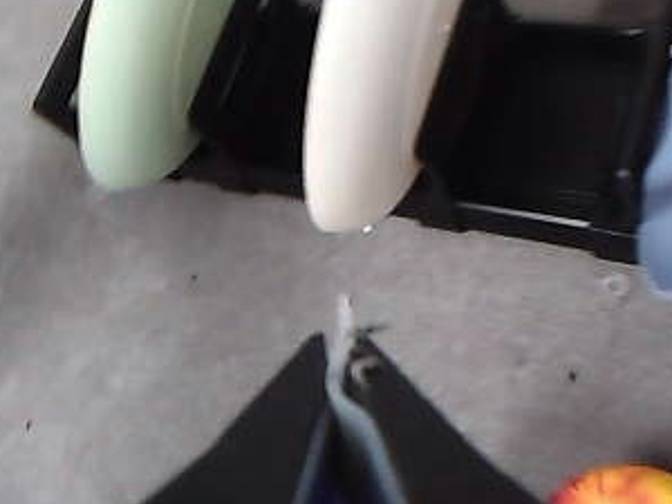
> Find the distance between point (171, 14) and the camera. (Unit: centimeters) Answer in JSON.
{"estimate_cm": 43.2}
> how far away is point (162, 368) from point (16, 243)
(Unit: centimeters) Answer in JSON.
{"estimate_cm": 15.2}
> Tell me which of point (61, 352) and point (384, 189) sits nearer to the lens. Answer in JSON.
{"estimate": "point (384, 189)"}
> So how far away from us is point (442, 41) in this picture in centimeters? Answer in JSON.
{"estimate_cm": 43.6}
> Camera-to-point (162, 368) range in centimeters? Answer in JSON.
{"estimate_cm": 54.2}
> What's nearer the camera in this picture, point (16, 243) or point (191, 442)? Answer in JSON.
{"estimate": "point (191, 442)"}
> If you stretched a string from point (442, 41) straight to point (191, 442), how long would it be in centimeters? Answer in JSON.
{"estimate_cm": 23.6}
